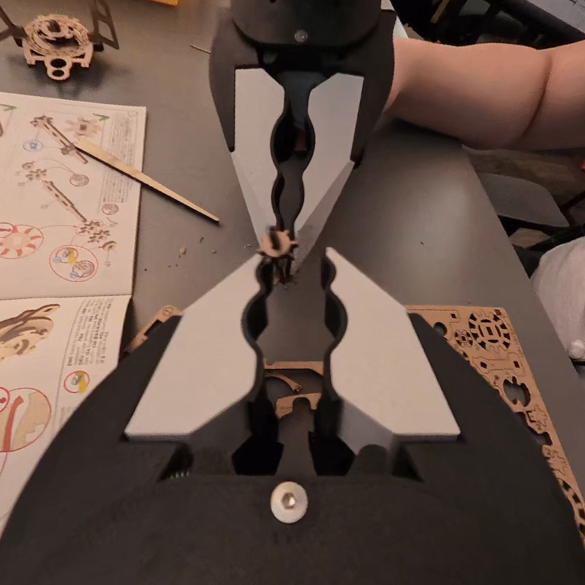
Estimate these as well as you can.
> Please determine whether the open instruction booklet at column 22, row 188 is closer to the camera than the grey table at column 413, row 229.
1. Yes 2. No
1
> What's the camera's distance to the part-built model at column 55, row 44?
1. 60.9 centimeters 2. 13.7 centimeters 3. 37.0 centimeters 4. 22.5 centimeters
4
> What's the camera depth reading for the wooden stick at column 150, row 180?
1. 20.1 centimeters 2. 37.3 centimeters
1
